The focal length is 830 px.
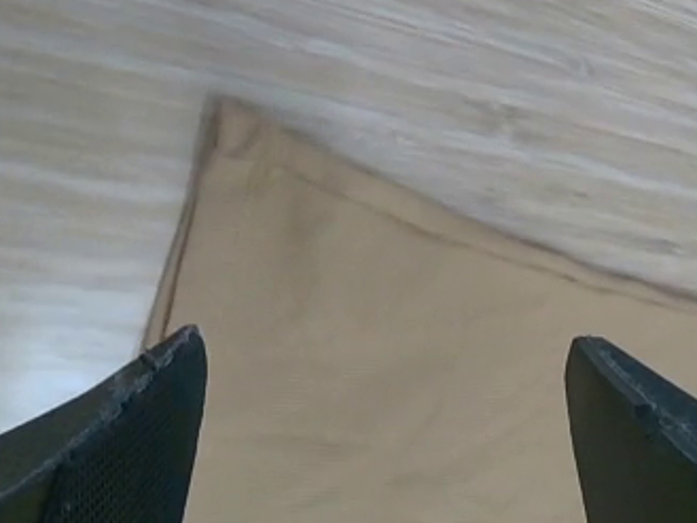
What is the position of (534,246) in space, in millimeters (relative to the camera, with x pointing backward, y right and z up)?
(-287, 65, 5)

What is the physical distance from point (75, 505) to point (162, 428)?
3.1cm

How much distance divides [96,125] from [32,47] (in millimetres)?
25

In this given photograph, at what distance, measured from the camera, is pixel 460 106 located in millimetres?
265

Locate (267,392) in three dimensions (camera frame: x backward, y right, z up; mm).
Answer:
(-259, -24, -40)

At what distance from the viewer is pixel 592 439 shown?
129mm

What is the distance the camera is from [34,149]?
0.221m

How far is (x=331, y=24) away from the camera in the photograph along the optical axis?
24.3 cm

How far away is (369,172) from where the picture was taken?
25.7 centimetres

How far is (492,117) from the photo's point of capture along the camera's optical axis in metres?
0.270

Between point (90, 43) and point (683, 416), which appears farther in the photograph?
point (90, 43)

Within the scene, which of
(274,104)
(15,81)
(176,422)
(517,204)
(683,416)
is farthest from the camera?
(517,204)

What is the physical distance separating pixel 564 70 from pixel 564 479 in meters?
0.153

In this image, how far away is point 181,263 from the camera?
0.241 m

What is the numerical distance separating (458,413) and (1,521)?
0.747 feet

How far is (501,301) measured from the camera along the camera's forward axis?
0.937 feet

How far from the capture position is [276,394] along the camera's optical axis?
261 mm

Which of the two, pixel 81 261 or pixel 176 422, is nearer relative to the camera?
pixel 176 422

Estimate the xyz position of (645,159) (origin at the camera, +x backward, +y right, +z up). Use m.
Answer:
(-0.298, 0.109, 0.037)

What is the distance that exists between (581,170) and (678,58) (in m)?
0.058

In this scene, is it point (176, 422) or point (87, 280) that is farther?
point (87, 280)

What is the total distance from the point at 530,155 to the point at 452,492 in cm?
12.1

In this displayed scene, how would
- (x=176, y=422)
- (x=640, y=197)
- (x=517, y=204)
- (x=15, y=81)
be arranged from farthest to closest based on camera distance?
(x=640, y=197) > (x=517, y=204) > (x=15, y=81) > (x=176, y=422)
